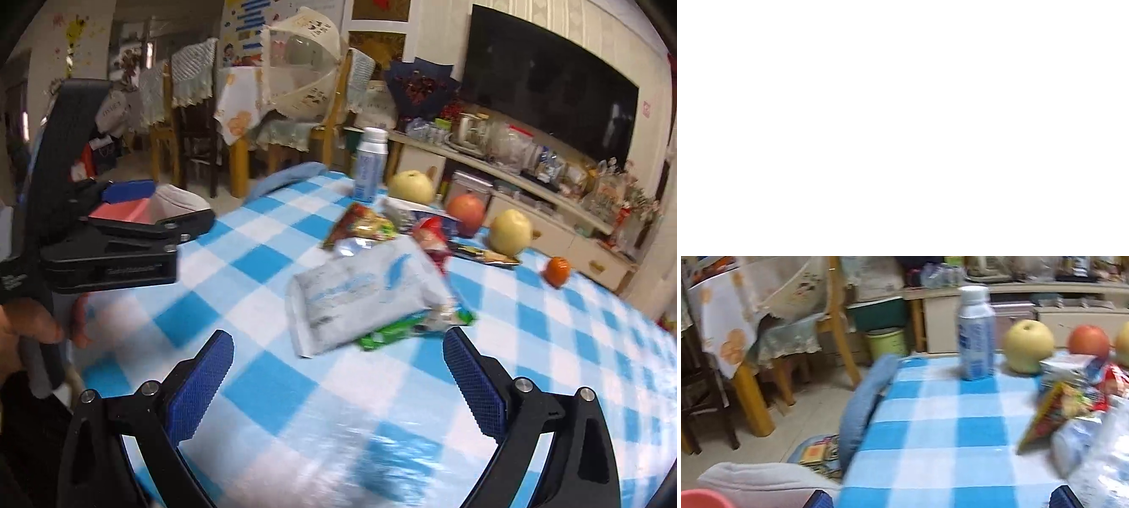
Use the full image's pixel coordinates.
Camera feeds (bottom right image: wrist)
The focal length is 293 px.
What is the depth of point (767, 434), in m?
1.222
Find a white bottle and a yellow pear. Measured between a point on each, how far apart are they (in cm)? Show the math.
White bottle: at (976, 331), depth ≈ 39.5 cm
Yellow pear: at (1027, 339), depth ≈ 40.2 cm
Gap across the image ≈ 7.6 cm
Depth gap = 40.2 - 39.5 = 0.7 cm
Straight-line distance = sqrt(gap across the image^2 + depth gap^2) = sqrt(7.6^2 + 0.7^2) = 7.6 cm
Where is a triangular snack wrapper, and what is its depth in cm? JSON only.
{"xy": [1050, 410], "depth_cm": 25.6}
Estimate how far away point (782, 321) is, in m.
1.210
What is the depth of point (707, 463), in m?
1.077
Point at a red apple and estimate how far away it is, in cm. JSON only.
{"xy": [1088, 341], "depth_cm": 40.0}
